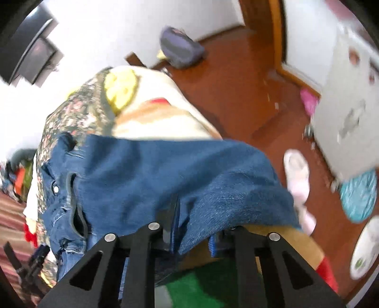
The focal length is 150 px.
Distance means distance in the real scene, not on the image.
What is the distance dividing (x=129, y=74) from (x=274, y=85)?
35.45 inches

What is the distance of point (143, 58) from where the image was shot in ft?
3.828

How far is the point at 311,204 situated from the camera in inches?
19.05

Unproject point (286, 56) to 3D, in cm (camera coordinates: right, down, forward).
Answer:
(64.6, -69.7, 63.3)

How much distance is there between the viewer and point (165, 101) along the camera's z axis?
1.096 ft

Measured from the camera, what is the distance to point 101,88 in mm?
360

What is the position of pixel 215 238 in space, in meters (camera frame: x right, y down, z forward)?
(0.013, 0.042, 0.069)

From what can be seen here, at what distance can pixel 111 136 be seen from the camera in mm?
218

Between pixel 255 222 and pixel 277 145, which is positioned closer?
pixel 255 222

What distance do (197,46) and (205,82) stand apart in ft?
1.442

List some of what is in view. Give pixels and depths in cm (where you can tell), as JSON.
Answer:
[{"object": "wooden floor", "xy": [237, 94], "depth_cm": 86.2}, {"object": "white cabinet", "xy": [351, 109]}, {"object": "denim jacket", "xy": [166, 170]}, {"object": "purple bag", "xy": [180, 47], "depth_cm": 102.0}]

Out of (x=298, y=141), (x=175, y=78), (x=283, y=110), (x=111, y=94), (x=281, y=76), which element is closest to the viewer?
(x=111, y=94)

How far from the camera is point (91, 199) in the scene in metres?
0.122

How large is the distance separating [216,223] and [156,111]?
22.9 centimetres

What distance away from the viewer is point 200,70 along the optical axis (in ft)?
3.568

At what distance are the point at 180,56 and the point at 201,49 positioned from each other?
0.665ft

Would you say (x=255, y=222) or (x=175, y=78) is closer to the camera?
(x=255, y=222)

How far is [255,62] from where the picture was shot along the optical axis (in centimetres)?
92.4
